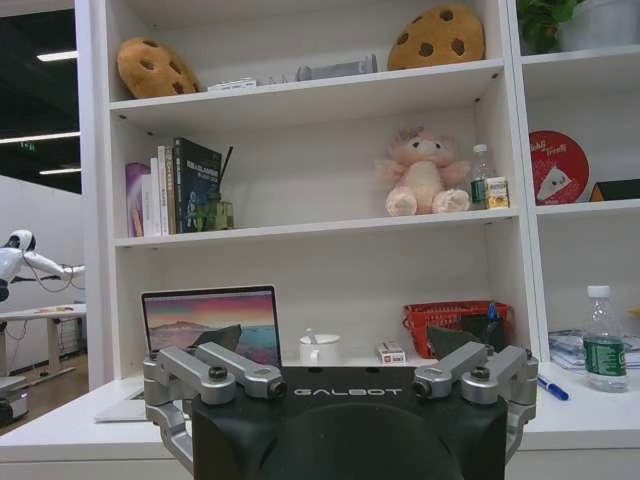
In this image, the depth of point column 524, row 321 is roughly 88.9 cm.
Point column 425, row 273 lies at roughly 112.0 cm from the camera.
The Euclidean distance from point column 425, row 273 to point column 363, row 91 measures 52.6 cm.
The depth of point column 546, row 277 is 108.7 cm.
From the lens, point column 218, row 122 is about 110.7 cm away.
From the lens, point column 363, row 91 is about 96.6 cm away.
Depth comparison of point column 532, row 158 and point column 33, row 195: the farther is point column 33, row 195.
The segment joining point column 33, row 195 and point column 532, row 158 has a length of 544.7 cm.
